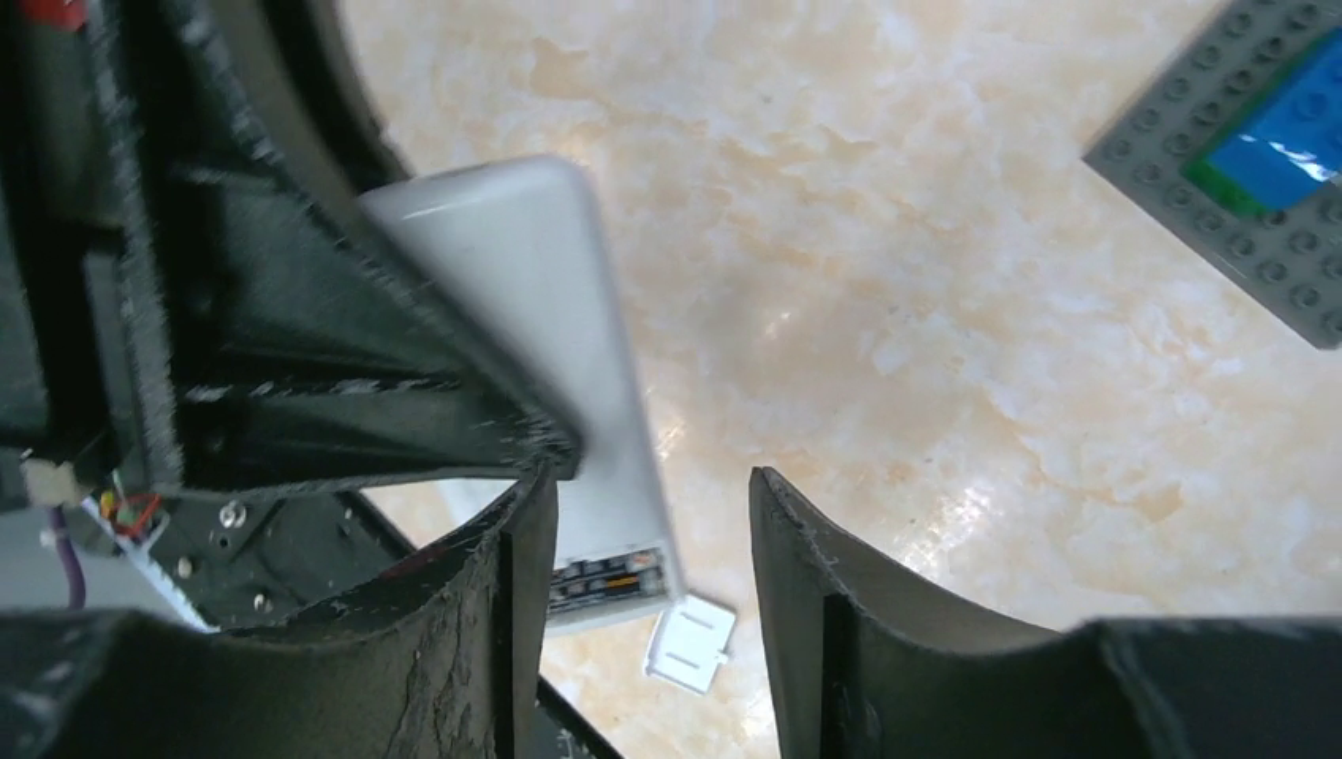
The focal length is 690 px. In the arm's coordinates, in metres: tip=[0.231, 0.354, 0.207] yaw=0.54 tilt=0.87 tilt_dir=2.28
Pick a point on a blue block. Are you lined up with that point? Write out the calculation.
Blue block: pixel (1279, 157)
Spot straight below the gripper: (672, 464)
Error right in the picture ~ 0.204 m
Error up in the picture ~ 0.104 m
Picture right, in the arm's axes = (cos(yaw), sin(yaw)) = (cos(0.54), sin(0.54)) = (0.858, 0.514)
Picture up, in the arm's axes = (-sin(yaw), cos(yaw)) = (-0.514, 0.858)
Move = error right * picture right + error up * picture up = 0.204 * (0.858, 0.514) + 0.104 * (-0.514, 0.858) = (0.122, 0.194) m
New position = tip + move = (0.231, 0.354) + (0.122, 0.194) = (0.353, 0.548) m
Length of the move = sqrt(0.122**2 + 0.194**2) = 0.229 m
Lined up (within 0.02 m)? 0.229 >= 0.02, so no
